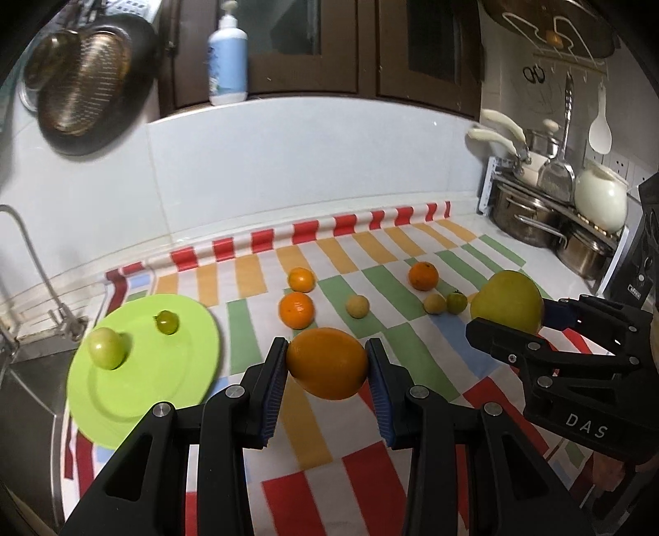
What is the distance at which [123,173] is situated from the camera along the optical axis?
260 millimetres

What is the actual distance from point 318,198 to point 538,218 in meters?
0.49

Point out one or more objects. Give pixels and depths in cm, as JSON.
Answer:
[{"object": "green plate", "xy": [123, 396], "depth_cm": 18.0}, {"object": "striped cloth", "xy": [288, 416], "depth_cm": 19.4}, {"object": "small yellow fruit", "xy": [356, 306], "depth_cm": 28.3}]

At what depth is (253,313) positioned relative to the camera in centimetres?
29.7

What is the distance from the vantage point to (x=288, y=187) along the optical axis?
0.39m

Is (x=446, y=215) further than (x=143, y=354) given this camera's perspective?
Yes

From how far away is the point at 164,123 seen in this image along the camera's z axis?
0.25 m

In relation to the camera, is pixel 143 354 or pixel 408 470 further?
pixel 143 354

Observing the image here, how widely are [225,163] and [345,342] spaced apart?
0.34m

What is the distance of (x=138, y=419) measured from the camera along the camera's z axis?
6.37 inches

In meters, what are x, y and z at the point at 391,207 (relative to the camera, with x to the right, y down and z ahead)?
(0.125, -0.143, 0.468)

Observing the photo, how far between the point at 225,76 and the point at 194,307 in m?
0.33

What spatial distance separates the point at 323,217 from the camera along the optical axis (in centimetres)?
42.3

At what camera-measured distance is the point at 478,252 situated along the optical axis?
41.3 centimetres

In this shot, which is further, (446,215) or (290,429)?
(446,215)

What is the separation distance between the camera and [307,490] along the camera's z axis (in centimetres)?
14.1

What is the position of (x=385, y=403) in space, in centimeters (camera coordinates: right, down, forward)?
(1.9, 4.0, 7.4)

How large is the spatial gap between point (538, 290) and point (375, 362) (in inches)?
4.50
